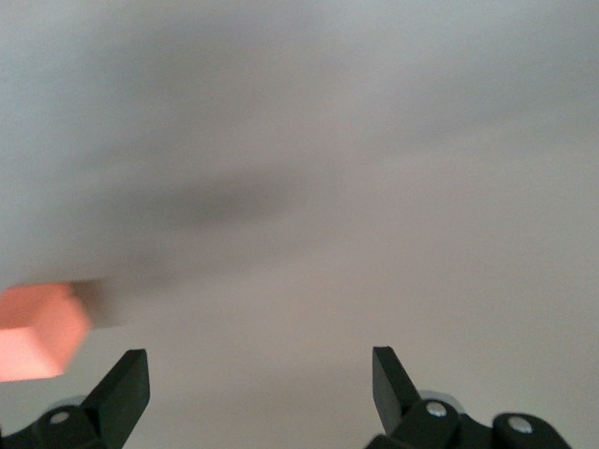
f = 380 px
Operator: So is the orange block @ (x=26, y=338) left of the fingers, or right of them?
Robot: Left.
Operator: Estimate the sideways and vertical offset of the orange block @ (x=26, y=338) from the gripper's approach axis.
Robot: 0.212 m left; 0.065 m down.
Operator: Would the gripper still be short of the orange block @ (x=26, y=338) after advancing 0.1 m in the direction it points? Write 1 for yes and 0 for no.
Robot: 1
